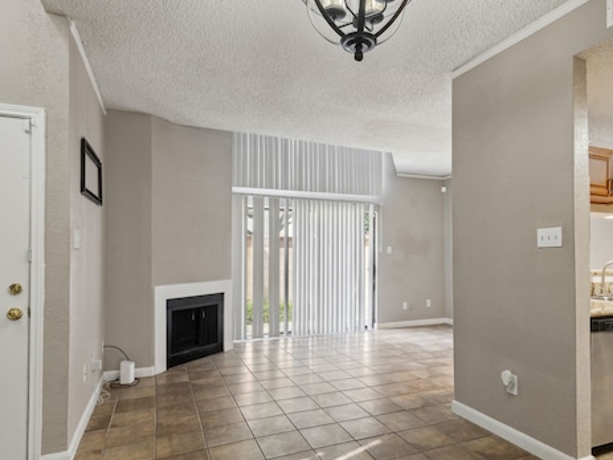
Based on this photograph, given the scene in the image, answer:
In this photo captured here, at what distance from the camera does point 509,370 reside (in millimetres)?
2634

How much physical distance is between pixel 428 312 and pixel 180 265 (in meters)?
4.40

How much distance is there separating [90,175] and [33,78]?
0.83m

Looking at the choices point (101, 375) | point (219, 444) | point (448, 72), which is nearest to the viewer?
point (219, 444)

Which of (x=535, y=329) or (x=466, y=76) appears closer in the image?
(x=535, y=329)

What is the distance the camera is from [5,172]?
249cm

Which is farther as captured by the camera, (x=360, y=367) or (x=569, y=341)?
(x=360, y=367)

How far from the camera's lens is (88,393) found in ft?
10.5

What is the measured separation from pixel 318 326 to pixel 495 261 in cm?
387

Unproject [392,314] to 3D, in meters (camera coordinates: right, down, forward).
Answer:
(1.45, 1.42, 6.80)

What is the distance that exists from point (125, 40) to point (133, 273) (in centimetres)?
224

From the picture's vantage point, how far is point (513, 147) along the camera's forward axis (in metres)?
2.67

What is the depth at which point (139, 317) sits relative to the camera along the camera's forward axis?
4.29m

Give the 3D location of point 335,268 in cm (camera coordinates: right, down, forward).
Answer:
(46, 60, 642)

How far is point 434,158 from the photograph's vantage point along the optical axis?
6.02 metres

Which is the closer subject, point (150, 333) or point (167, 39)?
point (167, 39)

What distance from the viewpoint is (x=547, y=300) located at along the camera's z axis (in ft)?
7.82

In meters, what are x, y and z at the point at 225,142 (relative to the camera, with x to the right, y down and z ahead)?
(-0.98, -1.06, 5.24)

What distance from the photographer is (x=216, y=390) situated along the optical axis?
380 cm

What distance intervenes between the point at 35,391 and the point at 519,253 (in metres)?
3.04

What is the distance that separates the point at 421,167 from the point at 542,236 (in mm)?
4327

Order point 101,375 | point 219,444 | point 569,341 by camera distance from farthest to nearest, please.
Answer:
point 101,375 → point 219,444 → point 569,341

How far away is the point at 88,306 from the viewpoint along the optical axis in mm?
3267
